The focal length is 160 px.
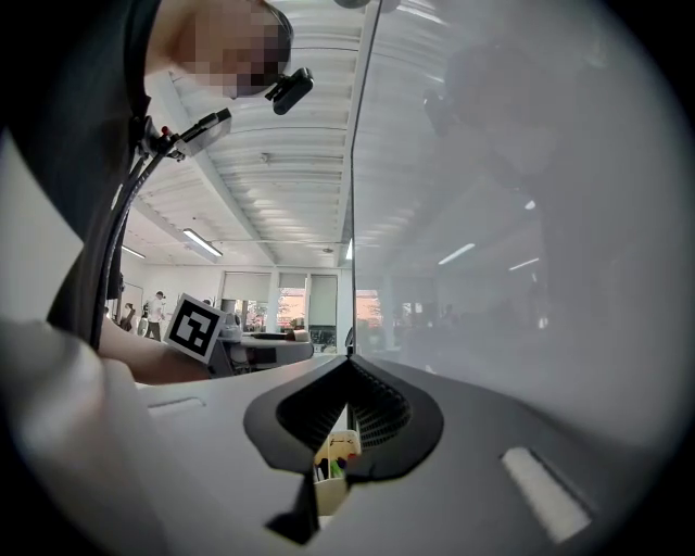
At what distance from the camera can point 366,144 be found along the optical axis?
11.38 inches

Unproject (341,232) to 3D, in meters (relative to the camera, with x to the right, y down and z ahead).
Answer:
(-0.147, -0.692, 2.625)

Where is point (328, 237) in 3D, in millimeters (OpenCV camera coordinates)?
(-415, -716, 3027)

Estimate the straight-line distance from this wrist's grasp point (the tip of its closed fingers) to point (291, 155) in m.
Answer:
1.958

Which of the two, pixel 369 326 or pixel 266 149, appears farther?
pixel 266 149

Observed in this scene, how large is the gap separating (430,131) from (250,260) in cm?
419.6

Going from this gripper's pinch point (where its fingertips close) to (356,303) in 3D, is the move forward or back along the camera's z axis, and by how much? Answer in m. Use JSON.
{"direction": "forward", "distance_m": 0.221}

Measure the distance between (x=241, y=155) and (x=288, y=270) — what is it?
103.33 inches

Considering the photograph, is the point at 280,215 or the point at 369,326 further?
the point at 280,215

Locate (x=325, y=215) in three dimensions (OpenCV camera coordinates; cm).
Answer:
(-38.9, -91.8, 242.0)

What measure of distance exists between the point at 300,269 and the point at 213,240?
1987mm

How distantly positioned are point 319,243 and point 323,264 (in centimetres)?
96.6

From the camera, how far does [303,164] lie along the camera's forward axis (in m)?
1.554

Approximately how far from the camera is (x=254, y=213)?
2.279 m

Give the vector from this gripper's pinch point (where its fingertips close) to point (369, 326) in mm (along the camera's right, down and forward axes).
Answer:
(37, 27, 143)

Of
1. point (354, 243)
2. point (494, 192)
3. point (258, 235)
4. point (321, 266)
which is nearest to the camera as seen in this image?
point (494, 192)

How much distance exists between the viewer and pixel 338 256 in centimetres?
346.5

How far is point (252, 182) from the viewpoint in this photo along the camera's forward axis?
171.7 centimetres

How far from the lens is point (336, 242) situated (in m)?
2.945

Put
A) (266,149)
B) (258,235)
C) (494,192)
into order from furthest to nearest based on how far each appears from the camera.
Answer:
1. (258,235)
2. (266,149)
3. (494,192)

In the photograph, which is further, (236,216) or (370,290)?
(236,216)

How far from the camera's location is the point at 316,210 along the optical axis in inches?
90.54

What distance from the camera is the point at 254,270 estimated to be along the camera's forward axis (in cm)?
358.9

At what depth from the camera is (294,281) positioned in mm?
3610

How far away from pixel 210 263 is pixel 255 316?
1.832m

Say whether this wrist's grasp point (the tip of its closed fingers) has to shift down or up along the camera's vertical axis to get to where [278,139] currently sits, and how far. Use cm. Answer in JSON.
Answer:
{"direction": "up", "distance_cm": 136.1}

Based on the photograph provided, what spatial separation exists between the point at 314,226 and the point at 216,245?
7.559 ft
